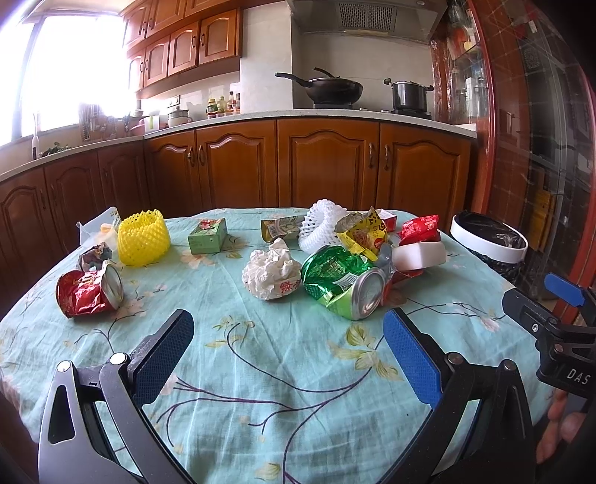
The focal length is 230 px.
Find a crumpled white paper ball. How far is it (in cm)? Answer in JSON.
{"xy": [271, 276], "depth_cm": 23.5}
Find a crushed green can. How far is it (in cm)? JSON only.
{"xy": [343, 289], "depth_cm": 21.7}
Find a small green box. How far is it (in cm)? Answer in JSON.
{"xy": [208, 235], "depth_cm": 33.6}
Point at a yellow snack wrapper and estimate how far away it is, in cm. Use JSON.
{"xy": [363, 235], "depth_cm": 25.9}
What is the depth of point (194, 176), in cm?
116.0
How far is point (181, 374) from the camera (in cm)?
15.1
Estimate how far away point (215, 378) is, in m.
0.151
